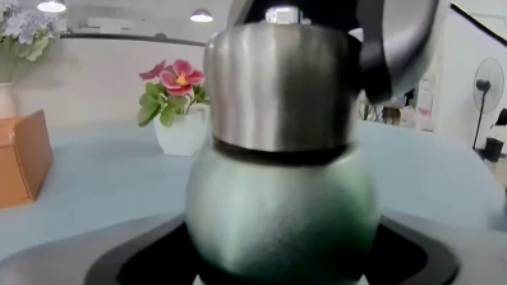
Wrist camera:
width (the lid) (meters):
0.06
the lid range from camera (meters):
0.06
